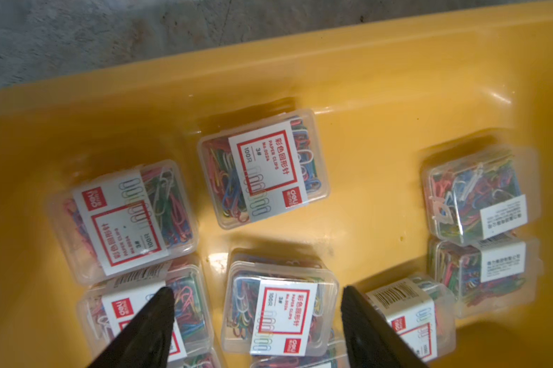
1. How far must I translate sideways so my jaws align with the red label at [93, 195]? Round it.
Left 3 in.
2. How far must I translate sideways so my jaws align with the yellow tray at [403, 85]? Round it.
Right 4 in.
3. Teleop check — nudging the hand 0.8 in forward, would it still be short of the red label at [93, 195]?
Yes.
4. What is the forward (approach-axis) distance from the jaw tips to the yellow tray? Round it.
About 4 in.
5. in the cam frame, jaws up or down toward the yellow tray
Up.
